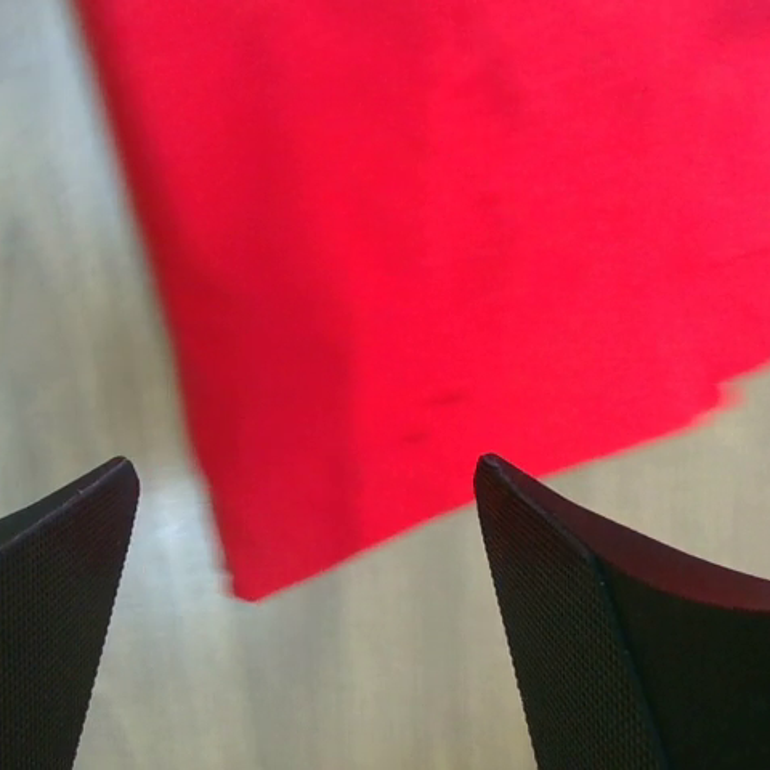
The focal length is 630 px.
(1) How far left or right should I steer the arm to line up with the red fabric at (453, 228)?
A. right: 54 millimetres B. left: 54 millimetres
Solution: A
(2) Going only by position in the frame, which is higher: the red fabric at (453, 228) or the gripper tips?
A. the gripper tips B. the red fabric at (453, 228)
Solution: B
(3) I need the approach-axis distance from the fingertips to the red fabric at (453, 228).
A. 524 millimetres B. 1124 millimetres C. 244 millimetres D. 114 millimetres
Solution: D
